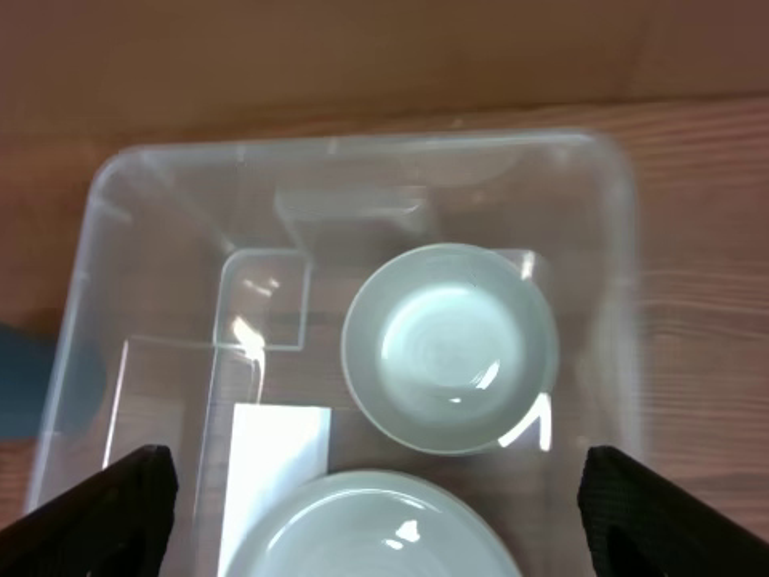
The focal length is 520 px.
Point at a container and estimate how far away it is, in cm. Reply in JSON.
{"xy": [241, 233], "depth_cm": 36.7}
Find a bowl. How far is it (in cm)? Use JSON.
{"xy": [447, 343], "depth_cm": 32.4}
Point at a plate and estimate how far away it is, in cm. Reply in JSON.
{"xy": [369, 523], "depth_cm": 31.9}
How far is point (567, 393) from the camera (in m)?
0.34
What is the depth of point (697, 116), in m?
0.37
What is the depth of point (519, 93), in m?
0.38
